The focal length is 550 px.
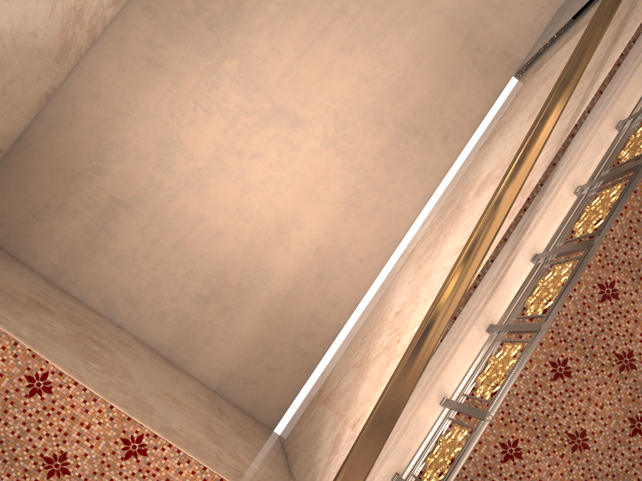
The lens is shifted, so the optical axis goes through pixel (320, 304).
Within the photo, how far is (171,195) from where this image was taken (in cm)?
585

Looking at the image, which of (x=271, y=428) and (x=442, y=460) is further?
(x=271, y=428)

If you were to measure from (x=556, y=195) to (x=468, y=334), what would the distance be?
88 cm

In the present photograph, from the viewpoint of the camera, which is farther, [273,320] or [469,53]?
[469,53]

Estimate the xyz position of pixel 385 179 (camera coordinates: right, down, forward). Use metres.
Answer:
(0.72, -1.39, 6.16)

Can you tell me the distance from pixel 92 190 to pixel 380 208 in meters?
3.07

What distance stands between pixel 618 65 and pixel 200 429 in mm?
3407

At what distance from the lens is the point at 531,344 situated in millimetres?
2293

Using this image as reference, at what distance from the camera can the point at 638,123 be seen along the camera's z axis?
9.08 feet

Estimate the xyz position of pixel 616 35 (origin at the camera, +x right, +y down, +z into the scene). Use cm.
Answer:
(196, -178, 366)

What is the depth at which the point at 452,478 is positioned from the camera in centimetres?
220

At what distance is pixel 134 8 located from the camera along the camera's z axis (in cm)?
592

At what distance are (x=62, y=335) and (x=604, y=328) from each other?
330 centimetres

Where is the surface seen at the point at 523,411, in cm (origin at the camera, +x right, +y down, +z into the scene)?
(113, 60, 308)

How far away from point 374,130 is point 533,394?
3.98 m

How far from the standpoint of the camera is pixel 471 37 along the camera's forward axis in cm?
639

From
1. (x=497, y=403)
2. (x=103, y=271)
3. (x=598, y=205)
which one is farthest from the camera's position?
(x=103, y=271)

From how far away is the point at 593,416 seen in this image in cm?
313

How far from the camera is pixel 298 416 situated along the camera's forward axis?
5.54m

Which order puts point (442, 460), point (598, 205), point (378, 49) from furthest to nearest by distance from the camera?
point (378, 49)
point (598, 205)
point (442, 460)

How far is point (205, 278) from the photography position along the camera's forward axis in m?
5.84

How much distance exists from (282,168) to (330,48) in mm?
1480

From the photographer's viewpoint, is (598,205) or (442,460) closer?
(442,460)
